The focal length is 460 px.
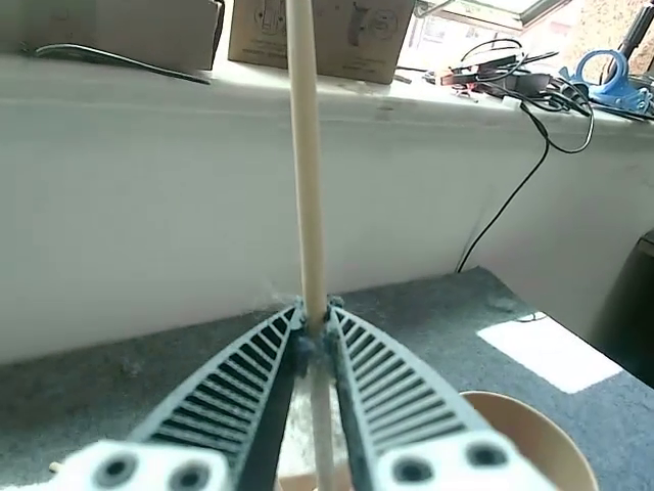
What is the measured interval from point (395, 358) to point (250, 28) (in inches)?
16.58

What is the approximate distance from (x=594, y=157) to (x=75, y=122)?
750 mm

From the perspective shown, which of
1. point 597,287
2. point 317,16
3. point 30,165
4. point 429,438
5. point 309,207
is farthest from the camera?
point 597,287

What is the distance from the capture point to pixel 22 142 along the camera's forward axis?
33.8 cm

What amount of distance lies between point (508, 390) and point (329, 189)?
1.025 feet

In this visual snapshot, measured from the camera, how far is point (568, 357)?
24.61 inches

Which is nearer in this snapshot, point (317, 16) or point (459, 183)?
point (317, 16)

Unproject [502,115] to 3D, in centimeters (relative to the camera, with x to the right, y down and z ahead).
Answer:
(22.6, -17.1, 59.4)

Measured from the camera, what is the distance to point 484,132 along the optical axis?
60.2cm

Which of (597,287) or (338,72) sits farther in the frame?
(597,287)

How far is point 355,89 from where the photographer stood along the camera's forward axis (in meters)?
0.49

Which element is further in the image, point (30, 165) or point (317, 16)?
point (317, 16)

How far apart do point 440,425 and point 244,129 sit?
37.9cm

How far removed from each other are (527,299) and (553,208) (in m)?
0.22

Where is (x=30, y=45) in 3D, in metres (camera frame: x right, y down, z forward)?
(-0.199, -0.136, 0.310)

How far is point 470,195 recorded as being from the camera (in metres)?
0.66

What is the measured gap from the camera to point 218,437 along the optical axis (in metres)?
0.09

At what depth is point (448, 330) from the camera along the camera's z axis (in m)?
0.63

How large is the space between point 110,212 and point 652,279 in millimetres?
1211

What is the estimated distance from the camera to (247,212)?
0.48m

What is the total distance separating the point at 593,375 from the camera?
0.60m

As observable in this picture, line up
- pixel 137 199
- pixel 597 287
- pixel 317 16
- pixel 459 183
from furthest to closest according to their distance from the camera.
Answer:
pixel 597 287 > pixel 459 183 > pixel 317 16 > pixel 137 199

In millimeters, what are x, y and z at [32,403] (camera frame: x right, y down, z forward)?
(-255, 134, 401)
